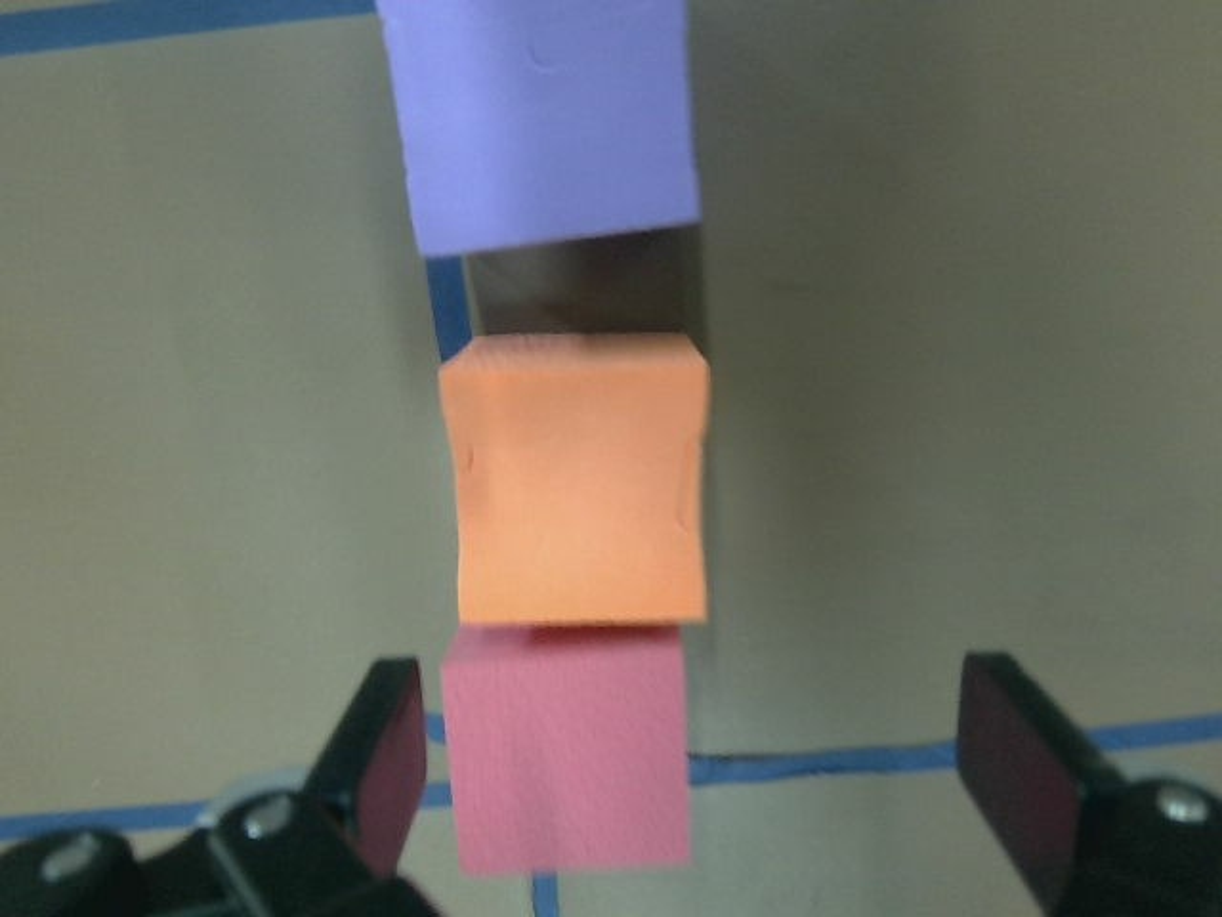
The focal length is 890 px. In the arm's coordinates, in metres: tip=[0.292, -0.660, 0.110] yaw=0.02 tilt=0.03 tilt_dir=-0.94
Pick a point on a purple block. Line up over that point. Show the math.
Purple block: at (545, 113)
Spot straight below the gripper: (676, 571)
Offset right in the picture ≈ -0.027 m
Offset up in the picture ≈ 0.101 m
Picture right, in the arm's axes = (cos(yaw), sin(yaw)) = (cos(0.02), sin(0.02)) = (1.000, 0.020)
Picture up, in the arm's axes = (-sin(yaw), cos(yaw)) = (-0.020, 1.000)
Move = offset right · picture right + offset up · picture up = -0.027 · (1.000, 0.020) + 0.101 · (-0.020, 1.000) = (-0.029, 0.100) m
New position = tip + move = (0.292, -0.660) + (-0.029, 0.100) = (0.263, -0.560) m
Length of the move = √((-0.029)² + 0.100²) = 0.104 m
Lined up before the move (within 0.02 m)? 0.104 ≥ 0.02, so no
